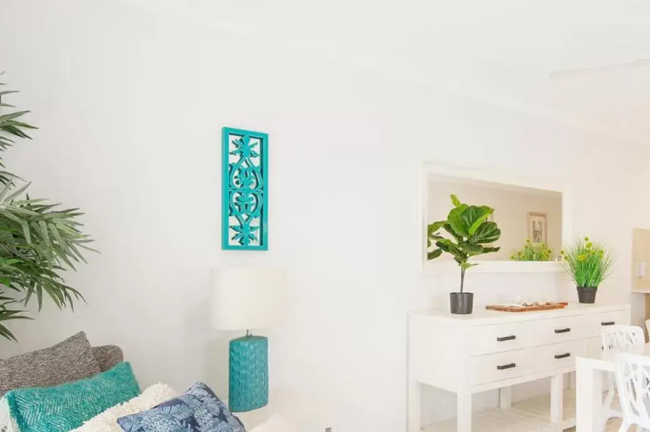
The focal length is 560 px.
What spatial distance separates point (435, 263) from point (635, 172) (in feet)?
9.41

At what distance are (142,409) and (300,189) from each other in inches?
64.0

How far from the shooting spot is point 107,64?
273 cm

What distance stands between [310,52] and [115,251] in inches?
59.8

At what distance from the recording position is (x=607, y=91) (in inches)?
153

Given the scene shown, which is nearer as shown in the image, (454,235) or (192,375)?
(192,375)

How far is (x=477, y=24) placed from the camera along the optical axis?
2928 millimetres

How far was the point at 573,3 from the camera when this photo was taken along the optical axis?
263 cm

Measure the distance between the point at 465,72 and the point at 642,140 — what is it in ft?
8.96

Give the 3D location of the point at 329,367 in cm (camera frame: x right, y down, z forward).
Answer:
(4, 88, 319)

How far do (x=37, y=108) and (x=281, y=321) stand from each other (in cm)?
134

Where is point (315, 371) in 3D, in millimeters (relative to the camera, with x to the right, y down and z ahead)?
(-42, 888, 3142)

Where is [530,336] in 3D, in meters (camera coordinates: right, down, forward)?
(1.35, 0.79, 3.45)

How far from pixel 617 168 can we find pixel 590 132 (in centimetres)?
53

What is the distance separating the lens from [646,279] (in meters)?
5.22

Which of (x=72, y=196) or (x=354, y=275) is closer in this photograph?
(x=72, y=196)

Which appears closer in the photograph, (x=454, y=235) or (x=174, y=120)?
(x=174, y=120)

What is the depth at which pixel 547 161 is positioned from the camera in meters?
4.44

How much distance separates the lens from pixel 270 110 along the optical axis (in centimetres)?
313

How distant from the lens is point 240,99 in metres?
3.04

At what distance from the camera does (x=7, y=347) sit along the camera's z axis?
95.5 inches
